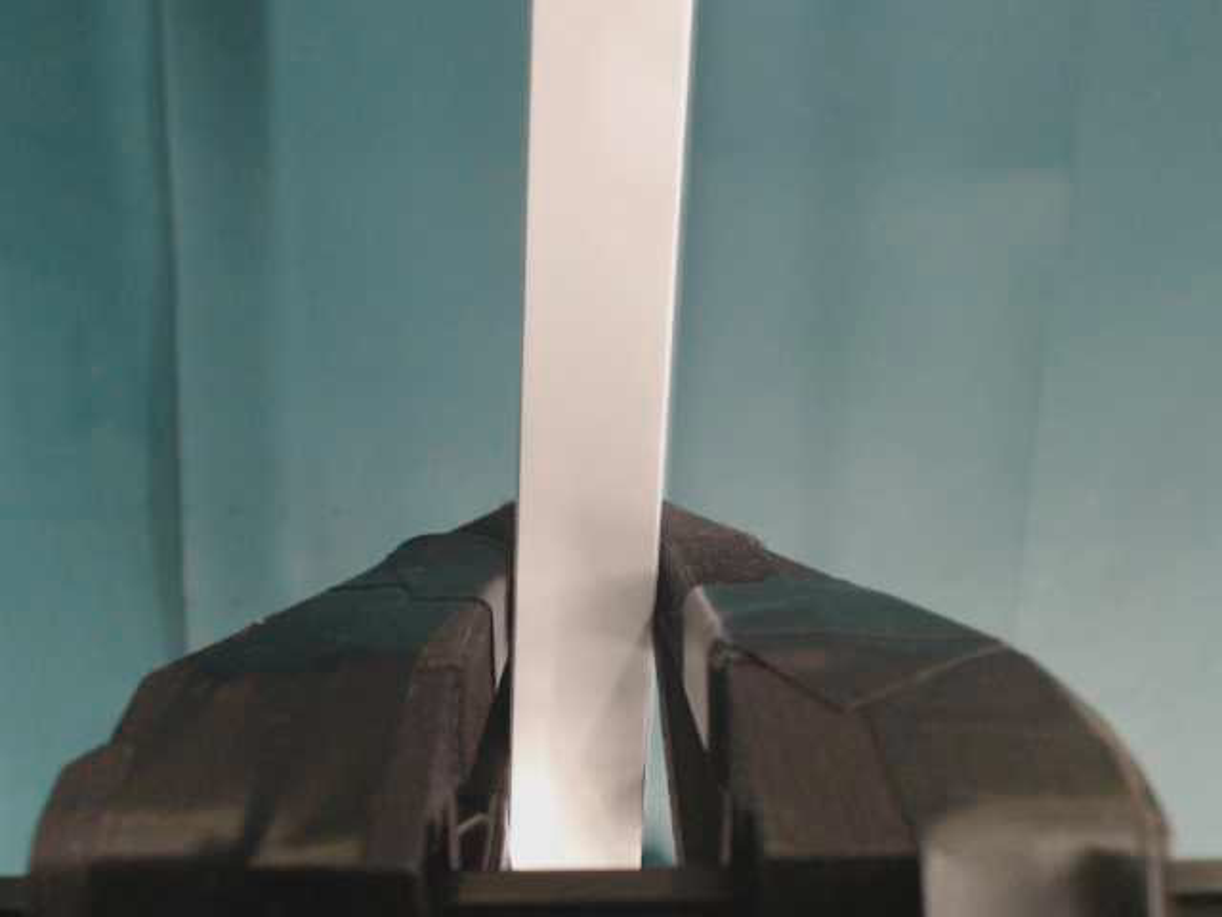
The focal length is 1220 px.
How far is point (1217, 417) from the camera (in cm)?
46.8
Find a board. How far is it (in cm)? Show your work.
Location: (602, 287)
Edge pixels: (522, 433), (667, 437)
Span in the image = √((667 − 522)² + (437 − 433)²) = 145 px
True span ≈ 1.4 cm
Distance = focal length × true span / span in the image = 1220 × 1.4 / 145 = 11.8 cm
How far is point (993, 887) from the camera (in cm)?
6.1
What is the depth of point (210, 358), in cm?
46.2
